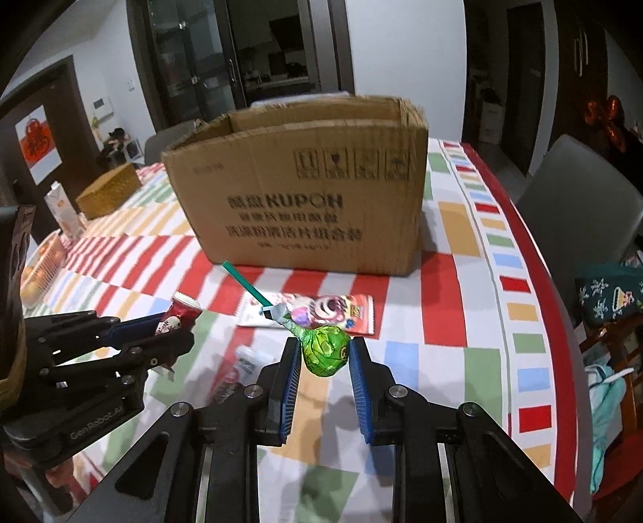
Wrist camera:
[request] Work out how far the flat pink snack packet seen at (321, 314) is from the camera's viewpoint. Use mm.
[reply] 211 millimeters
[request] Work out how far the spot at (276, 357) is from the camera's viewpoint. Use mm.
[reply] 198 millimeters
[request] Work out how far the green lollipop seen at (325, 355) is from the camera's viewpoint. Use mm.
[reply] 104 millimeters
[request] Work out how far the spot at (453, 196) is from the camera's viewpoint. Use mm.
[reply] 340 millimeters
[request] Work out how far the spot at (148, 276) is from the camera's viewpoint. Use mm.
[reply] 295 millimeters
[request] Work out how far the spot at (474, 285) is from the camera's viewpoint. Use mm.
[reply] 222 millimeters
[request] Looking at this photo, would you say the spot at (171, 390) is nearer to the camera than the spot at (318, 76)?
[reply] Yes
